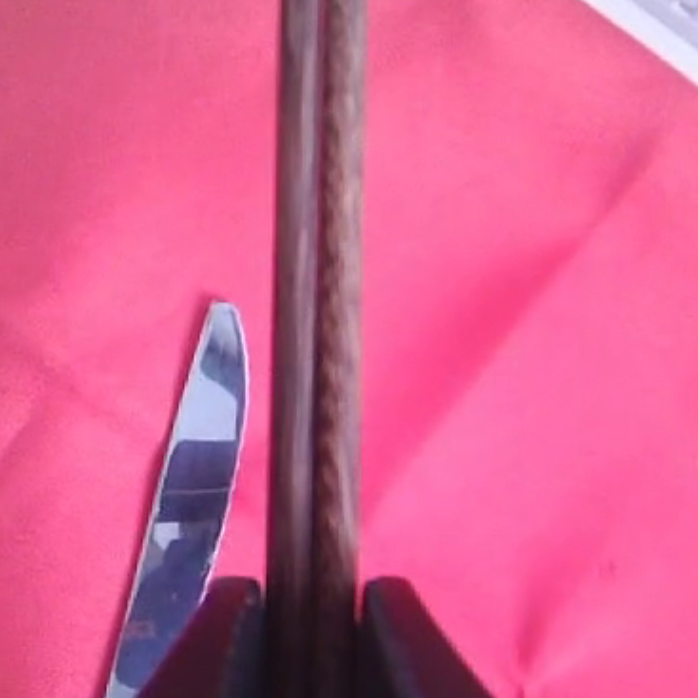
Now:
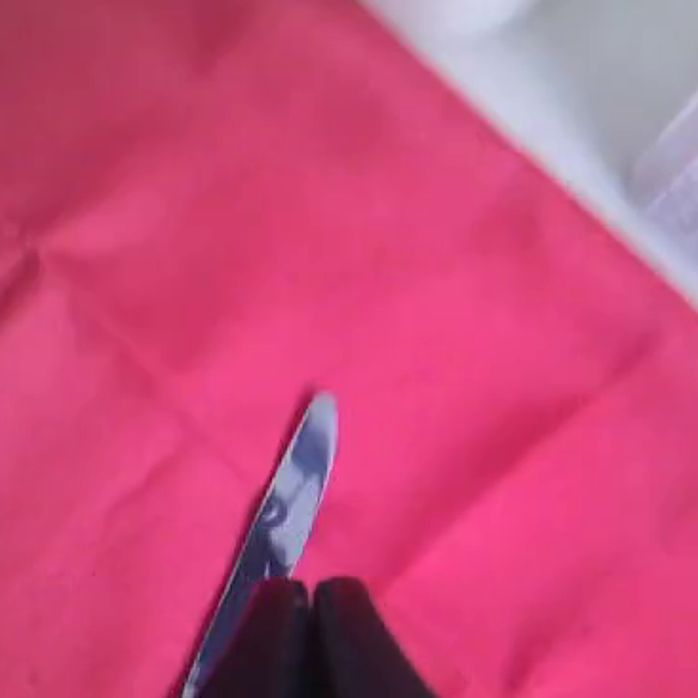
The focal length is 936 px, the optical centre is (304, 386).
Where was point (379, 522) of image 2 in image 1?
hidden
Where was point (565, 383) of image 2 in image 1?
[536, 231]
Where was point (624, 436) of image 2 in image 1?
[624, 288]
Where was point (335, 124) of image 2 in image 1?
out of view
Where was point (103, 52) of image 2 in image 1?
out of view
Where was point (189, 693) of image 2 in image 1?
out of view
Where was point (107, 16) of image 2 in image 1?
out of view
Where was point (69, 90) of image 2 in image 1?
out of view
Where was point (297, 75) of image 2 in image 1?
out of view
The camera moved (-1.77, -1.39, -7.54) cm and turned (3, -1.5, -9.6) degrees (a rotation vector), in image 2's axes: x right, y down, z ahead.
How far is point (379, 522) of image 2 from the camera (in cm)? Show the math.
Match in image 1: hidden, so can't triangulate
Depth ≈ 28.8 cm
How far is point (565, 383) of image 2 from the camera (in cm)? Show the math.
Match in image 1: (536, 231)
Lens distortion: small
With the camera's turn undone = (536, 231) rotated by (-3, 1.5, 9.6) degrees = (579, 323)
Disparity in y = 323 − 383 = -60 px
Pixels from centre = 323 − 386 = -63 px
Depth = (focal length × move down − pixels from centre × move ahead) / disparity = (936 × (-1.39) − (-63) × (-7.54)) / (-60) = (-1301.04 − 475.02) / (-60) = -1776.06 / (-60) = 29.6 cm
